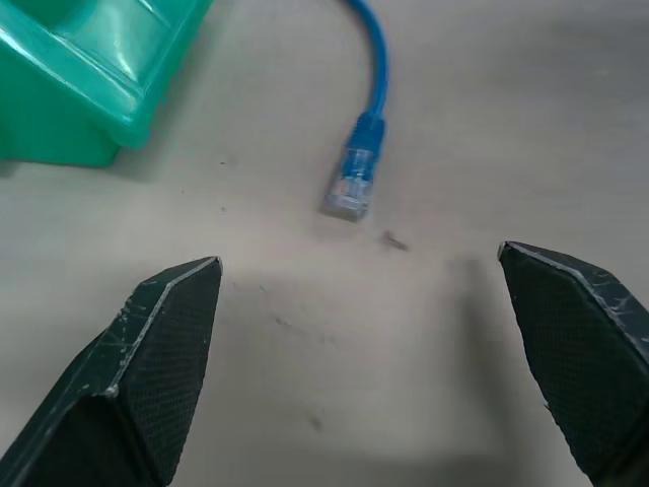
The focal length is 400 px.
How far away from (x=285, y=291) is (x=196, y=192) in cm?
4.5

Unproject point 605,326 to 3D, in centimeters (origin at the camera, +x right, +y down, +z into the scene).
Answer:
(4.5, 1.3, 6.3)

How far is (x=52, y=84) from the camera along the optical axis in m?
0.097

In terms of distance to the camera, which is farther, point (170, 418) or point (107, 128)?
point (107, 128)

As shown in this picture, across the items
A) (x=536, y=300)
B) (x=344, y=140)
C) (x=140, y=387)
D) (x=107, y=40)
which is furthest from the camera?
(x=344, y=140)

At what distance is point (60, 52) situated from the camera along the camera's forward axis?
9.7cm

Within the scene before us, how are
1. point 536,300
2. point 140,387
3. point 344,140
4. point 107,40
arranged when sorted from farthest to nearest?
point 344,140 → point 107,40 → point 536,300 → point 140,387

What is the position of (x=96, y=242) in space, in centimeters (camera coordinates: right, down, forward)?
(-6.6, 0.0, 11.5)

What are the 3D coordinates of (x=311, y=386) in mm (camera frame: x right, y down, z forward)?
(-3, 33, 94)

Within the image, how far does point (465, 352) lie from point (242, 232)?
0.068m

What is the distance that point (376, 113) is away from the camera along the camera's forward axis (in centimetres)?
13.4

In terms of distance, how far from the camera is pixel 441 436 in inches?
3.41

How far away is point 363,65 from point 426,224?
0.072 metres

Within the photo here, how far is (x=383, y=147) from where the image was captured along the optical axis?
0.130m

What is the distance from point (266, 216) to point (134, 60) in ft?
0.189

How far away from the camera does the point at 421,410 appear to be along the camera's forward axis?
9.0 centimetres

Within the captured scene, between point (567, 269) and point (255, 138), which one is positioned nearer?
point (567, 269)

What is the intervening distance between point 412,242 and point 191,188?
2.73 inches

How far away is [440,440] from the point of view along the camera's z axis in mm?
86

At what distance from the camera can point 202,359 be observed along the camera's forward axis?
87mm

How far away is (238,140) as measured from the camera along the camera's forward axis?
0.443ft

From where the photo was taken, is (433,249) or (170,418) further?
(433,249)

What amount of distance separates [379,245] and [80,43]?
9.4 centimetres
